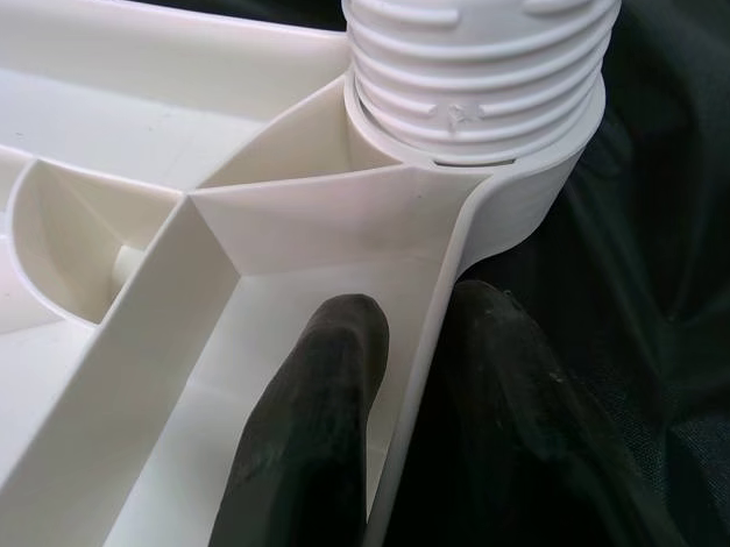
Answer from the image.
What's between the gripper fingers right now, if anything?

a thin white plastic wall

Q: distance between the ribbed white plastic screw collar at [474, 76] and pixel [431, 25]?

It comes to 1.2 cm.

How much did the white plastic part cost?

Can't tell the price from a photo.

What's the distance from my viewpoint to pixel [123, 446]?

Pixel [123, 446] sits about 11.0 cm away.

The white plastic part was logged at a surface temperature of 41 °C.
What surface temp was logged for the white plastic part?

41 °C

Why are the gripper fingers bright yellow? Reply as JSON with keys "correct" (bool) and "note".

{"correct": false, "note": "the gripper fingers are black, not yellow"}

